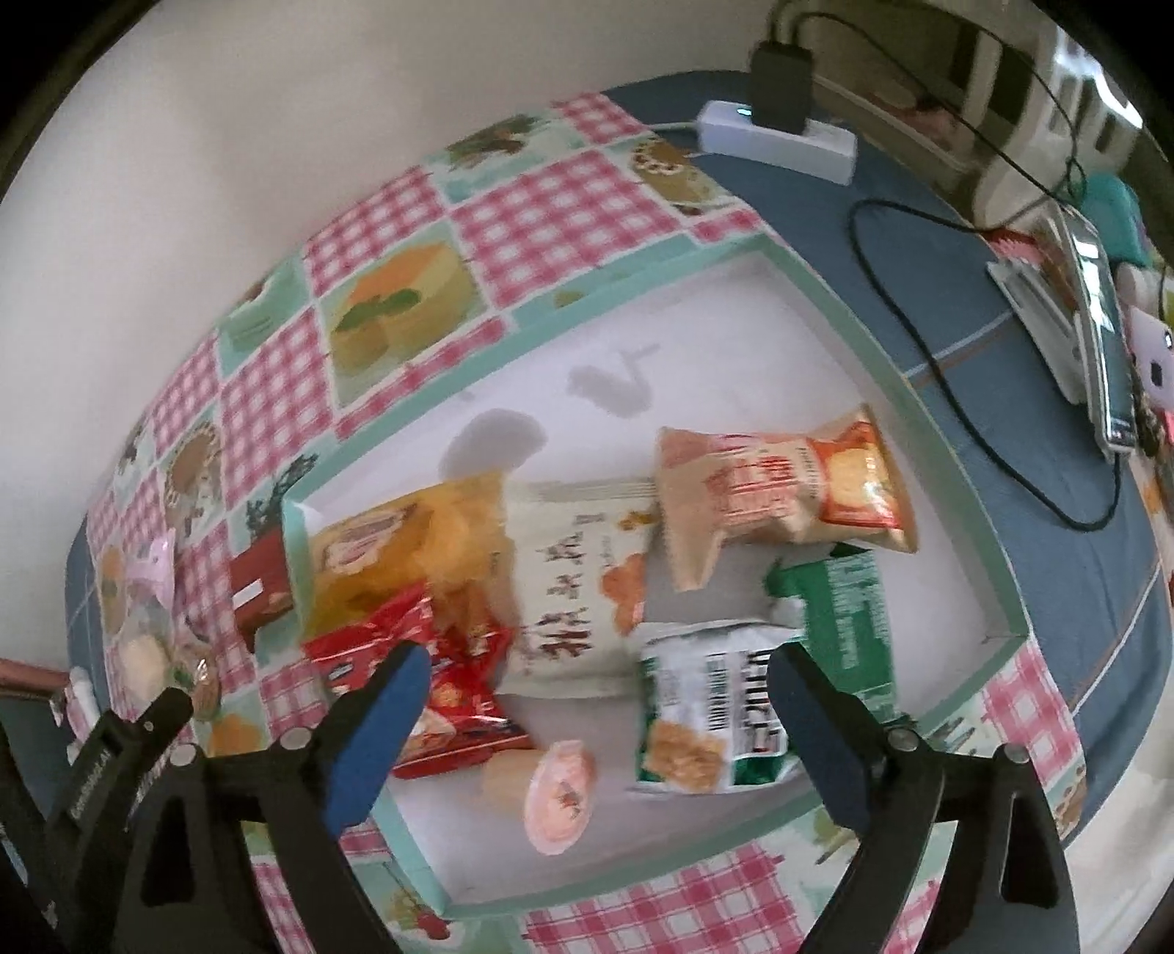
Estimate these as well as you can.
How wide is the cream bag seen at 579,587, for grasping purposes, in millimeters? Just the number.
50

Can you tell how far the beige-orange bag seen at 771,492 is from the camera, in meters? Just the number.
0.137

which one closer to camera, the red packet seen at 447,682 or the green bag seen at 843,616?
green bag

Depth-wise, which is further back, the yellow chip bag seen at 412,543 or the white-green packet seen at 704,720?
yellow chip bag

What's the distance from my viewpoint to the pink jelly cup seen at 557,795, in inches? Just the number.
5.5

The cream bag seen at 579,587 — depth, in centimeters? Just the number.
16.1

